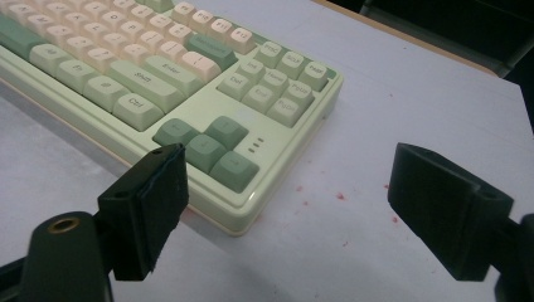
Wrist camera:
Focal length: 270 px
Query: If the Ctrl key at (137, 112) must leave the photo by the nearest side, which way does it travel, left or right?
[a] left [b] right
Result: [a] left
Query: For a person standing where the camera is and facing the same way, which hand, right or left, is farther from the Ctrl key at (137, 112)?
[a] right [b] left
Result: [a] right
